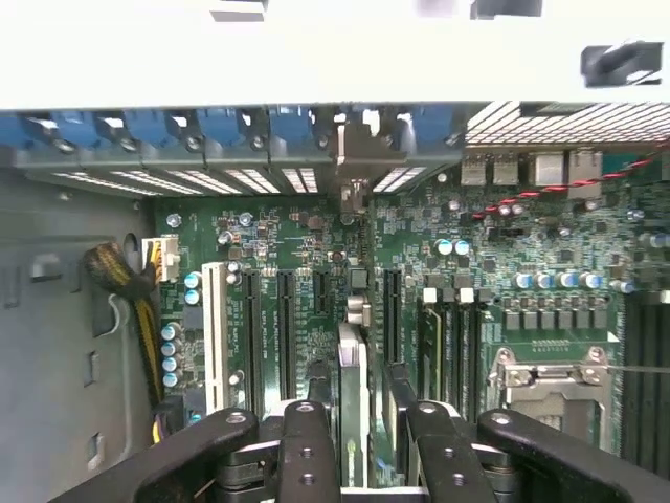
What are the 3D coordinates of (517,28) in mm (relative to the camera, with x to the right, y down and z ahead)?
(40, -50, 89)

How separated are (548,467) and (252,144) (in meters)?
0.115

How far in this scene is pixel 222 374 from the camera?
0.751 feet

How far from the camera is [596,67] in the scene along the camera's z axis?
0.294 feet

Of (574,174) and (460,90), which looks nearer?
(460,90)

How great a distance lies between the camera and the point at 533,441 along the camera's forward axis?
0.295 ft

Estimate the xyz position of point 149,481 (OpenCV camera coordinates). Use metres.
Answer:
(-0.034, 0.041, 0.075)

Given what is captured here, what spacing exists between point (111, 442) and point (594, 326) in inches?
10.56

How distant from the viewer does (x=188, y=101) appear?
8.8 centimetres

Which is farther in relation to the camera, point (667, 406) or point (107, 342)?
point (667, 406)

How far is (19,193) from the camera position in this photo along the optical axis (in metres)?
0.142

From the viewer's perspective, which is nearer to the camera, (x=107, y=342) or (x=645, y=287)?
(x=107, y=342)

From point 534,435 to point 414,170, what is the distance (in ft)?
0.313

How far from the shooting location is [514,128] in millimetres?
174

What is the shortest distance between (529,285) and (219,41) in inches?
8.31

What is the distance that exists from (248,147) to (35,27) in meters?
0.058

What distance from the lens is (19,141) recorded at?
0.121 m

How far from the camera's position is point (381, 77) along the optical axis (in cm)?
8.8

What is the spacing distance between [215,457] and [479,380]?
0.193 meters

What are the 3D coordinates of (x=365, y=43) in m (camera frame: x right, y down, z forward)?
(0.007, -0.046, 0.088)

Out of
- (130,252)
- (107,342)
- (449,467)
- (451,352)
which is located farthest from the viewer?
(451,352)

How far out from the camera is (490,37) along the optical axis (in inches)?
3.50

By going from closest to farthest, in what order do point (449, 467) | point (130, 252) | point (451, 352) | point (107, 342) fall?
1. point (449, 467)
2. point (107, 342)
3. point (130, 252)
4. point (451, 352)
